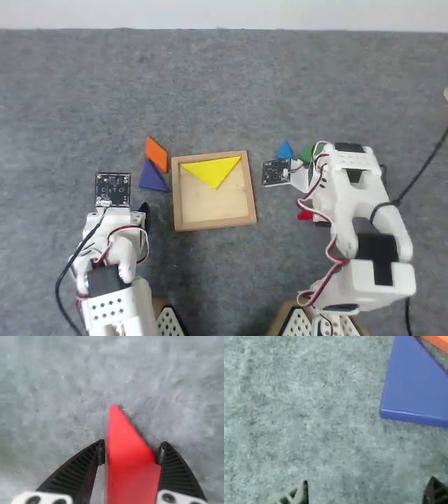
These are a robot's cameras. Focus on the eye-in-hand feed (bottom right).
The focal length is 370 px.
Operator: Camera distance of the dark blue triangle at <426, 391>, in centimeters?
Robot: 16.2 centimeters
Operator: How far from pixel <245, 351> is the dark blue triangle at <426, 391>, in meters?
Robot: 0.097 meters
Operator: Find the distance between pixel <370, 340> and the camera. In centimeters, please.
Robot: 18.7 centimeters
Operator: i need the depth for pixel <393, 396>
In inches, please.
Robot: 6.5 inches
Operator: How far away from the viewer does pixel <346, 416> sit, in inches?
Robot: 6.9 inches
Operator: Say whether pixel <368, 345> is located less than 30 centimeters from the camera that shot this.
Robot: yes
